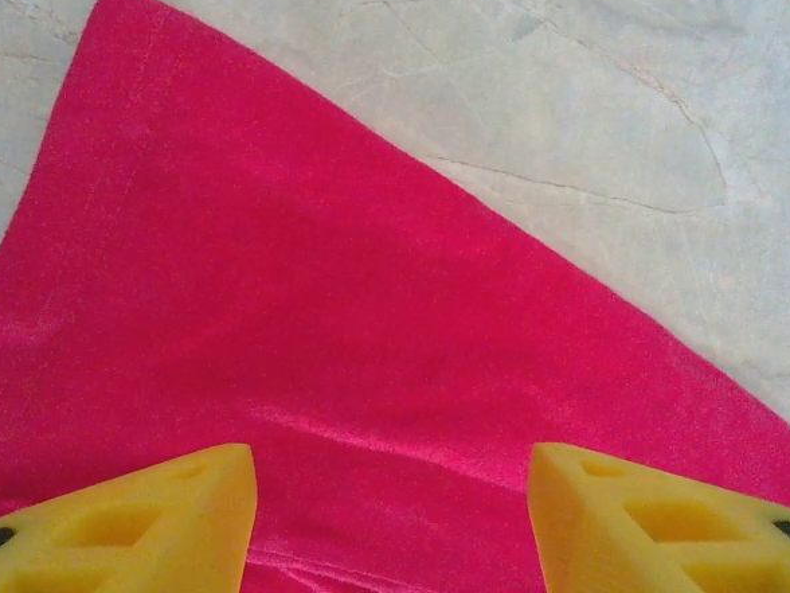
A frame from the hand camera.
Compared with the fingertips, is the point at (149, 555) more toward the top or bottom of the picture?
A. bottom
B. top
A. bottom

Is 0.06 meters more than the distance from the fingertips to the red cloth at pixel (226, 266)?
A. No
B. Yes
A. No

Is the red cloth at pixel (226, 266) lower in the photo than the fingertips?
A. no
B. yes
A. no

